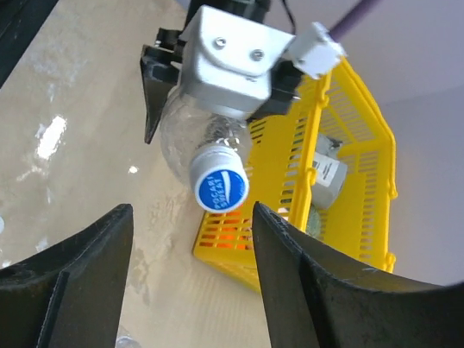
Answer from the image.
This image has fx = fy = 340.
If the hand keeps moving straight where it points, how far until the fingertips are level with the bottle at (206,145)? 5.2cm.
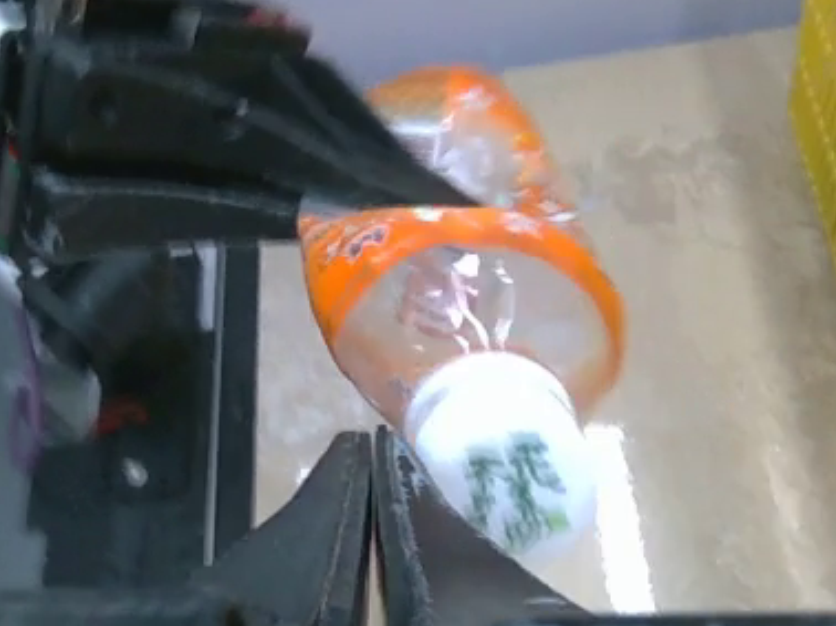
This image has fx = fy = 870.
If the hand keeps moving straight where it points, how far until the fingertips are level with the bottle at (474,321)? 3.4cm.
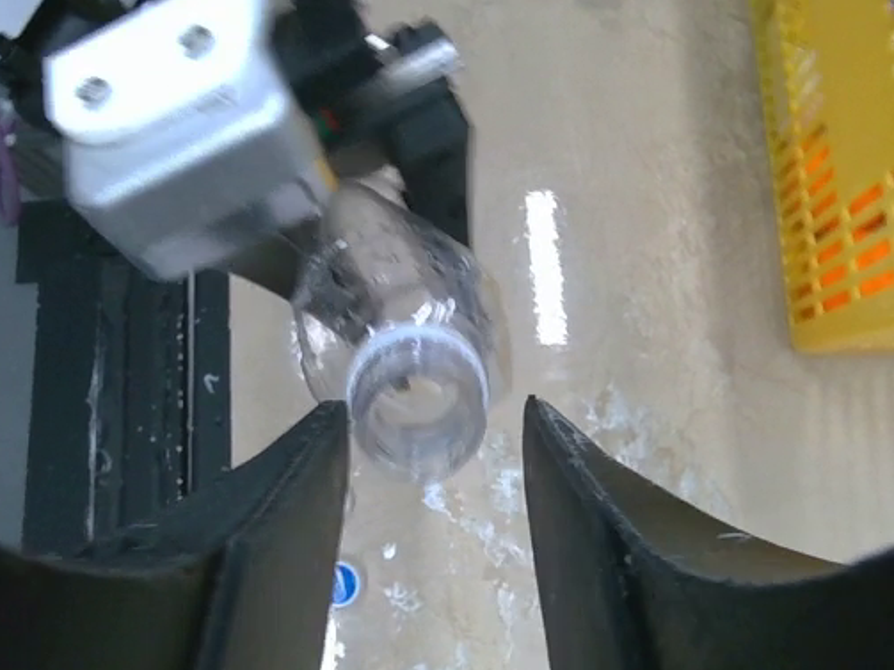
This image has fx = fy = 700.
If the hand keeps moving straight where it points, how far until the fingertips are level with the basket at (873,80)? 23.5cm.
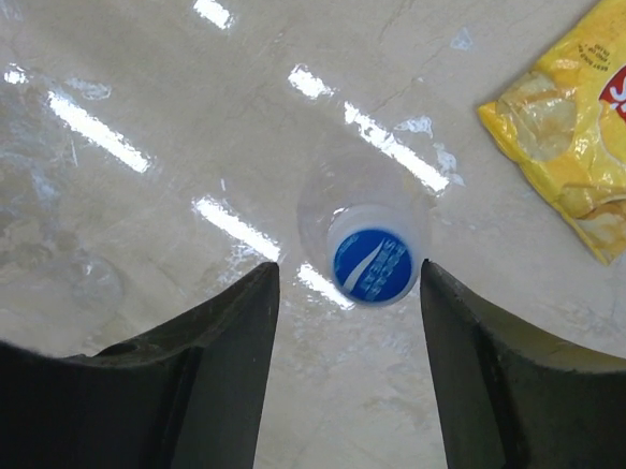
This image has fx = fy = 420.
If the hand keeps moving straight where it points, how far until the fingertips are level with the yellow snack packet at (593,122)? 17.2cm.
